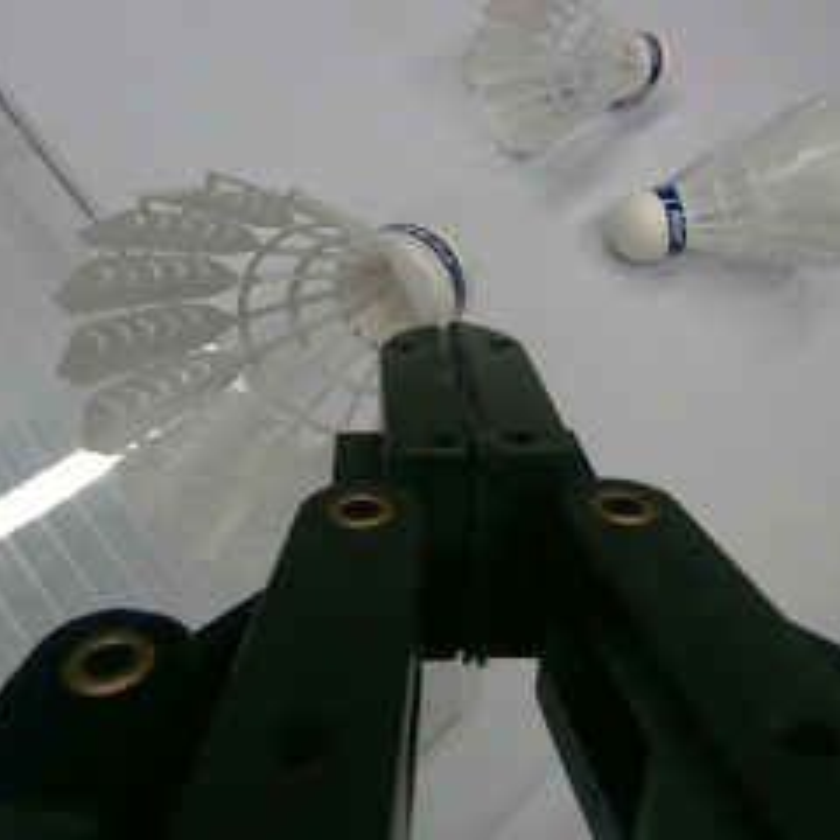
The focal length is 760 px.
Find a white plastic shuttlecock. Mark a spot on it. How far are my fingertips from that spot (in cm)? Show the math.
Where the fingertips would meet: pixel (459, 433), depth ≈ 11.2 cm
White plastic shuttlecock: pixel (771, 201), depth ≈ 26.1 cm
Ahead = object depth - fingertip depth = 26.1 - 11.2 = 14.9 cm
Right of the fingertips ≈ 12.1 cm
Down from the fingertips ≈ -7.8 cm
Distance = sqrt(ahead^2 + right^2 + down^2) = sqrt(14.9^2 + 12.1^2 + (-7.8)^2) = 20.7 cm
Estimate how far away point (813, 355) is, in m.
0.288
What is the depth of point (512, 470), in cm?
8.5
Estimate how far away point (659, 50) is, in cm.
30.0
